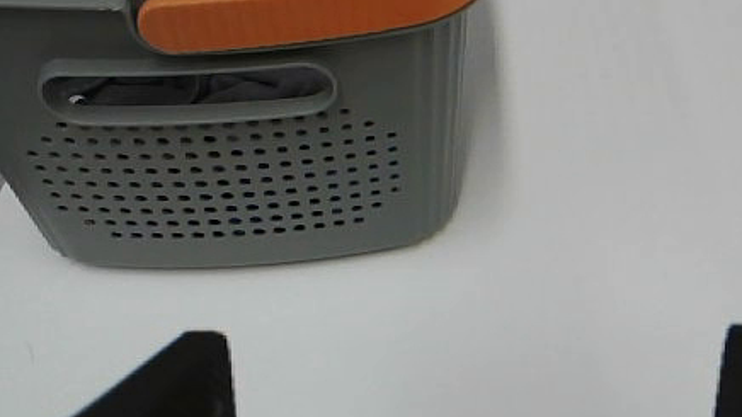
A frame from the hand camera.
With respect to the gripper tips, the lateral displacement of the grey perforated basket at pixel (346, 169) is 2.3 inches to the left.
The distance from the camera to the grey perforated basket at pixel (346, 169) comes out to 16.2 inches.
